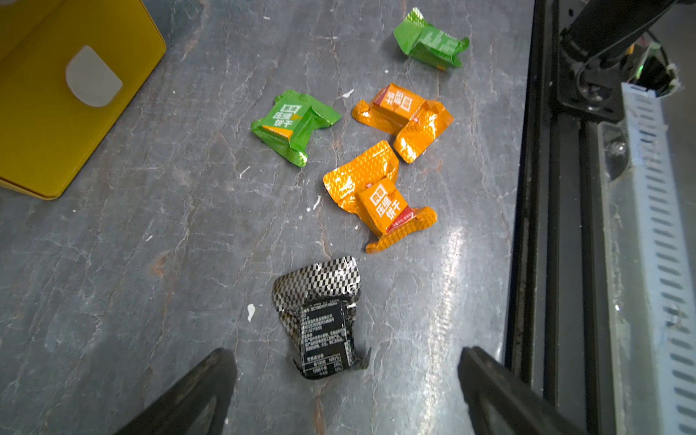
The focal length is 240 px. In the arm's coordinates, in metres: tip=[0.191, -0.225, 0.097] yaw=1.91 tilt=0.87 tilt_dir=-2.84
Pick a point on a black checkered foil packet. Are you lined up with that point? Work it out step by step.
Black checkered foil packet: at (317, 292)
Where the gripper would land if it went straight down: (340, 346)
Offset right in the image: about -0.018 m
Offset up in the image: about 0.033 m
Image right, in the arm's axes = (cos(yaw), sin(yaw)) = (cos(1.91), sin(1.91)) = (-0.333, 0.943)
Image up, in the arm's axes = (-sin(yaw), cos(yaw)) = (-0.943, -0.333)
Move = offset right * image right + offset up * image up = -0.018 * (-0.333, 0.943) + 0.033 * (-0.943, -0.333) = (-0.025, -0.028) m
New position = tip + move = (0.191, -0.225) + (-0.025, -0.028) = (0.166, -0.253) m
Length of the move = sqrt((-0.025)^2 + (-0.028)^2) = 0.038 m
Lined up (within 0.02 m)? 0.038 >= 0.02, so no
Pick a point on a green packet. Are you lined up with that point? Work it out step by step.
Green packet: at (426, 42)
Where the gripper would land if it went straight down: (340, 346)
Offset right in the image: about 0.093 m
Offset up in the image: about 0.285 m
Image right, in the arm's axes = (cos(yaw), sin(yaw)) = (cos(1.91), sin(1.91)) = (-0.333, 0.943)
Image up, in the arm's axes = (-sin(yaw), cos(yaw)) = (-0.943, -0.333)
Move = offset right * image right + offset up * image up = 0.093 * (-0.333, 0.943) + 0.285 * (-0.943, -0.333) = (-0.300, -0.007) m
New position = tip + move = (0.191, -0.225) + (-0.300, -0.007) = (-0.109, -0.232) m
Length of the move = sqrt((-0.300)^2 + (-0.007)^2) = 0.300 m
Lined up (within 0.02 m)? 0.300 >= 0.02, so no
